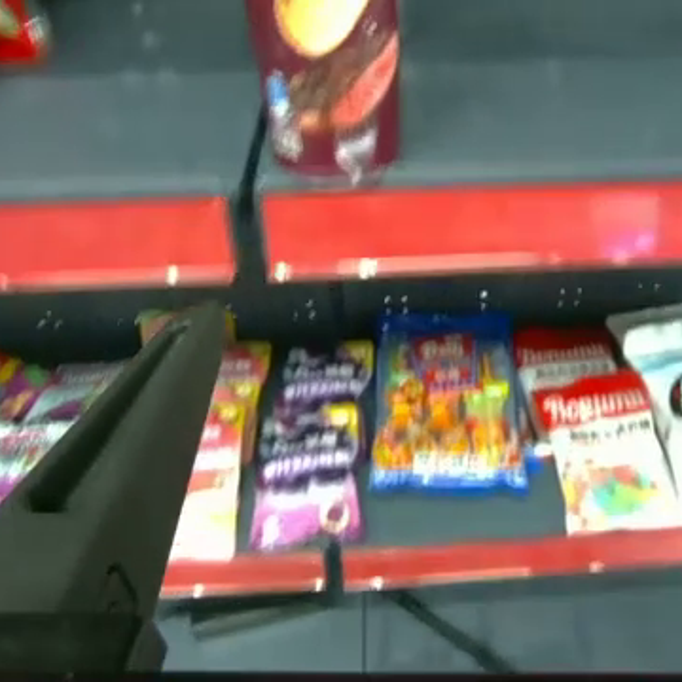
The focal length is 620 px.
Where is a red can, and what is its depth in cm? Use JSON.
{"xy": [328, 40], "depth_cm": 25.0}
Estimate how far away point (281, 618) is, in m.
0.915
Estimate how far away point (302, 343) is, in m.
0.760
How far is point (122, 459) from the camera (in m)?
0.086
